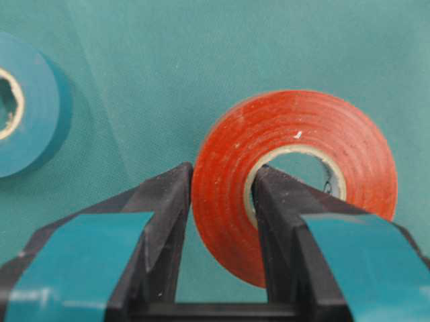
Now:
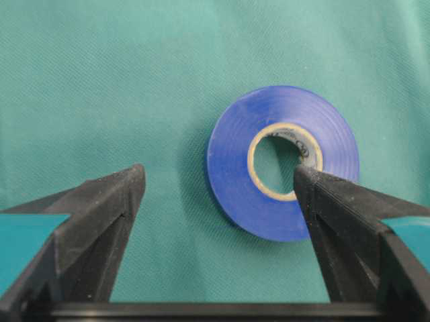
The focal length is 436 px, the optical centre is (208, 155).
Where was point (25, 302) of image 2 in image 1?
on the gripper
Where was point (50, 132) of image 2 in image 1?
out of view
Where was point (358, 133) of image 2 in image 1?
out of view
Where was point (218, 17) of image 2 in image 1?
out of view
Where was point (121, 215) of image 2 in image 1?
on the gripper
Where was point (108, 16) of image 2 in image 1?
out of view
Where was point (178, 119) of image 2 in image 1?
out of view
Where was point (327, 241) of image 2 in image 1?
on the gripper
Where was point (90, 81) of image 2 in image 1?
out of view
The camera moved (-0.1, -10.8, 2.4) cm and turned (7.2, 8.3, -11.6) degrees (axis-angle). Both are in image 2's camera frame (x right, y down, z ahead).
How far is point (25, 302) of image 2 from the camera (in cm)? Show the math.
Same point in image 1: it moves with the camera, so can't triangulate
Depth by eye: about 9.0 cm
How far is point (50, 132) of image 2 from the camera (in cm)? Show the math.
Same point in image 1: out of view, so can't triangulate
Depth by eye: about 20.9 cm
